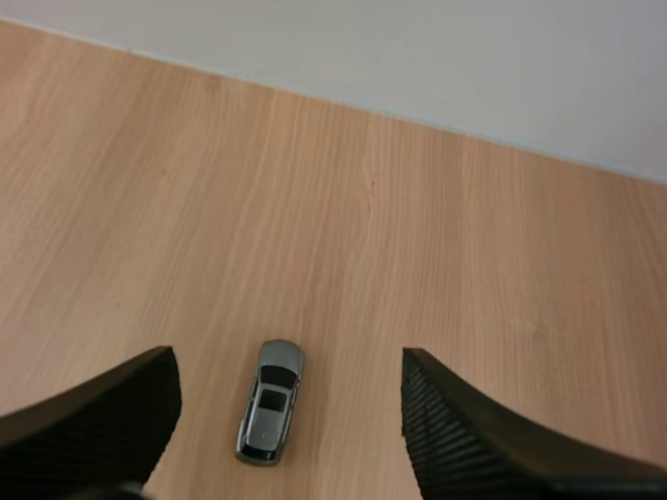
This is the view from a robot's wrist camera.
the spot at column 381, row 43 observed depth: 11 inches
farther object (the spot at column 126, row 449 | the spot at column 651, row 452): the spot at column 651, row 452
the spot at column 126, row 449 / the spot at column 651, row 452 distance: 12 inches
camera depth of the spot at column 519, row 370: 11 inches
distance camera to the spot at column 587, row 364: 11 inches
